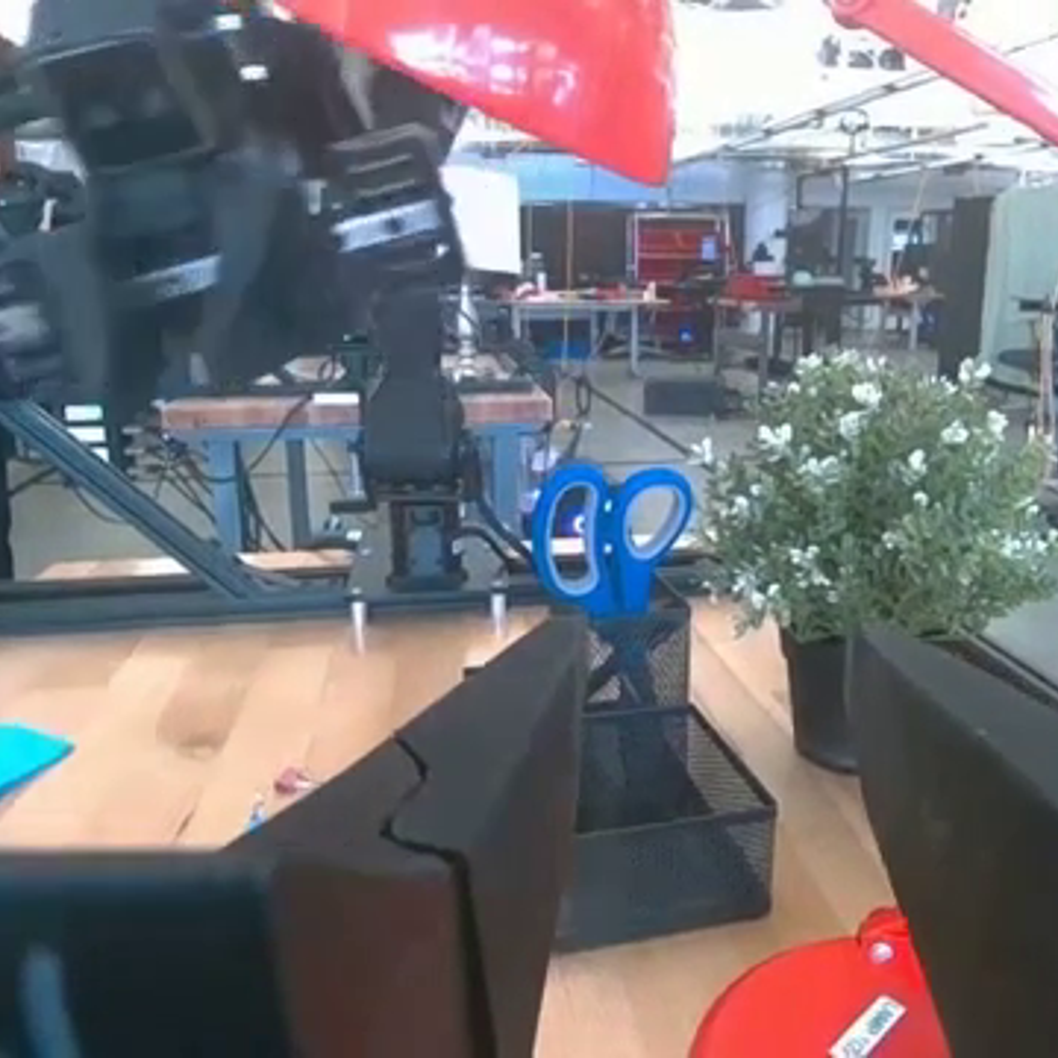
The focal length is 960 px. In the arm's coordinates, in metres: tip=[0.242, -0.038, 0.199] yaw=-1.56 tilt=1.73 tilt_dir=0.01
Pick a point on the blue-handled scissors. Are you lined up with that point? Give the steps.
Blue-handled scissors: pixel (612, 542)
Spot straight below the gripper: below the image
Error right in the image ≈ -0.016 m
Error up in the image ≈ 0.331 m
Image right, in the arm's axes = (cos(yaw), sin(yaw)) = (cos(-1.56), sin(-1.56)) = (0.011, -1.000)
Image up, in the arm's axes = (-sin(yaw), cos(yaw)) = (1.000, 0.011)
Move = error right × image right + error up × image up = -0.016 × (0.011, -1.000) + 0.331 × (1.000, 0.011) = (0.331, 0.020) m
Target = tip + move = (0.242, -0.038) + (0.331, 0.020) = (0.573, -0.018) m
Length of the move = √(0.331² + 0.020²) = 0.332 m
Lined up (within 0.02 m)? 0.332 ≥ 0.02, so no
